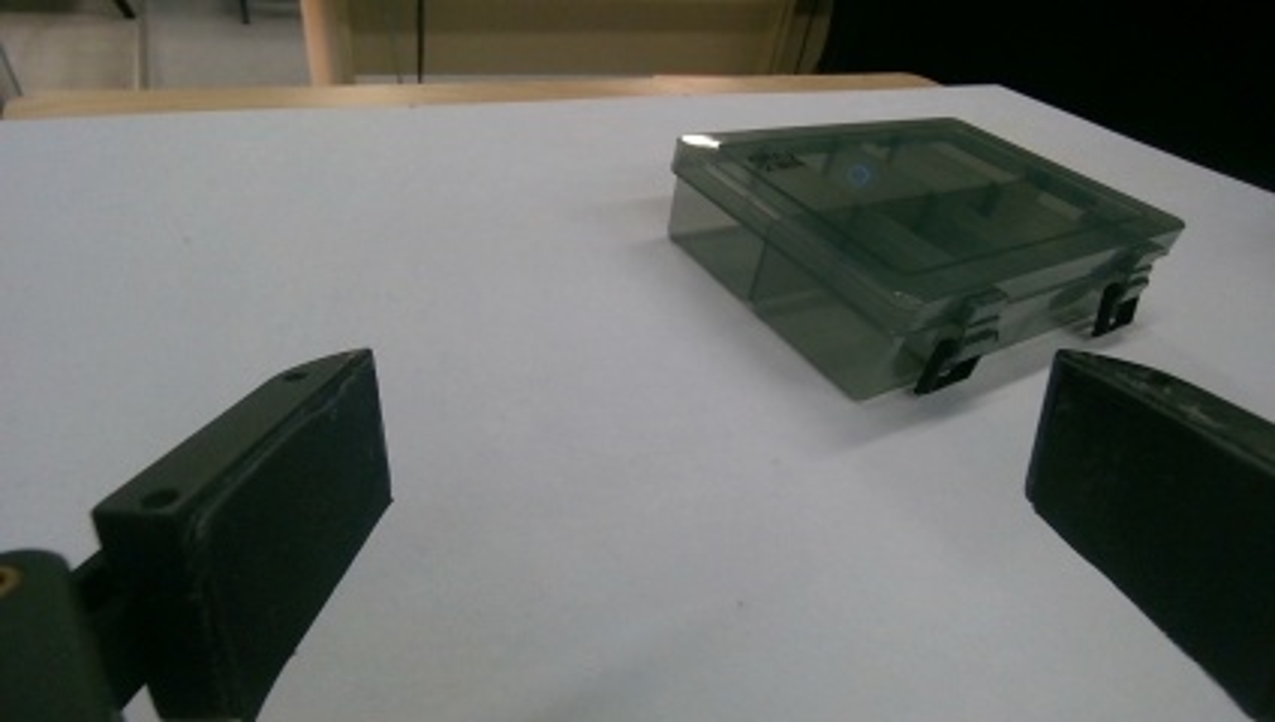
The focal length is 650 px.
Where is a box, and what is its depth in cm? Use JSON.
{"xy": [915, 245], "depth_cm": 23.7}
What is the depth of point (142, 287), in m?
0.22
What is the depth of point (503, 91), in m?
0.49
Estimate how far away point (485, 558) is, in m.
0.16
